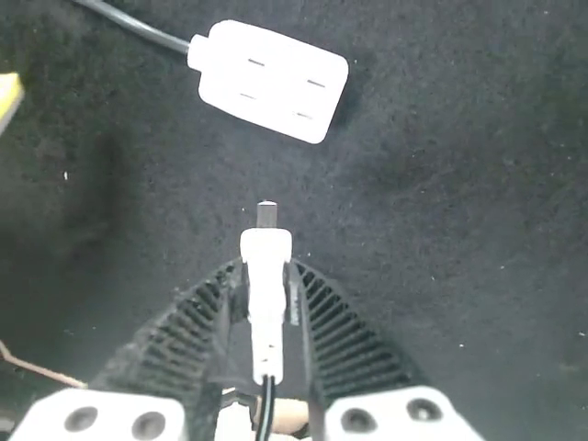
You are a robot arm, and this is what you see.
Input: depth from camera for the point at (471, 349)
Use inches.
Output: 8.5 in or so.
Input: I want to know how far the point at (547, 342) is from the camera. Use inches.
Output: It's 8.4 in away.
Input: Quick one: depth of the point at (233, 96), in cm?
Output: About 14.1 cm from the camera.
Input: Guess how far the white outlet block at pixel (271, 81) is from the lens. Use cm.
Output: That's 13.6 cm.
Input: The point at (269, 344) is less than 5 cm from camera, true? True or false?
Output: false
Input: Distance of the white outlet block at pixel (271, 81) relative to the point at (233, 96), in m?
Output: Around 0.014 m.
